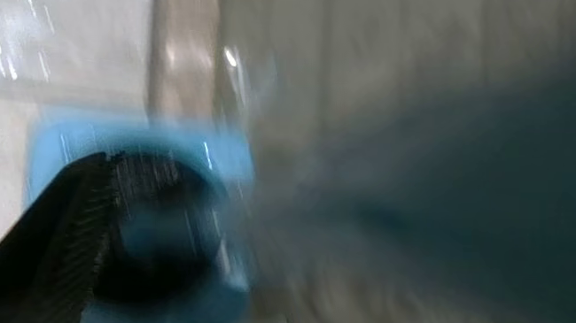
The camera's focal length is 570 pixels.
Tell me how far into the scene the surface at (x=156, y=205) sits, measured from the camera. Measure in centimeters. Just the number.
23.1
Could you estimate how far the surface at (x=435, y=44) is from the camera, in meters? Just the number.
0.481
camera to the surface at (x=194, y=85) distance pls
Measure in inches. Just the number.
14.4
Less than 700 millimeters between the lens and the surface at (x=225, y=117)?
Yes
